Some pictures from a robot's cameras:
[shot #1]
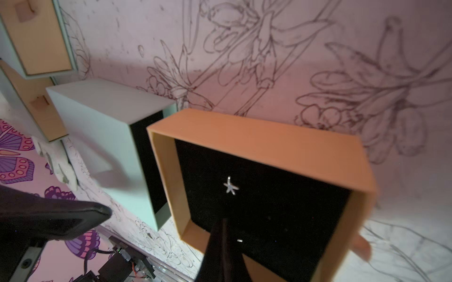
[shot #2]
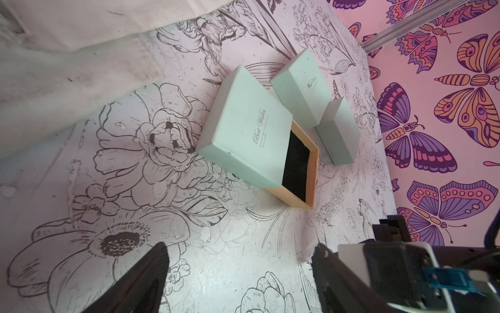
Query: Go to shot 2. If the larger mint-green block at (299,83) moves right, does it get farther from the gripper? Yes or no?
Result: yes
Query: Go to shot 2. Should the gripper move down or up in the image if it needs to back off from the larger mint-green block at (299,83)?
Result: down
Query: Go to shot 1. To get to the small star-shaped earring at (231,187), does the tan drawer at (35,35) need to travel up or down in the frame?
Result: down
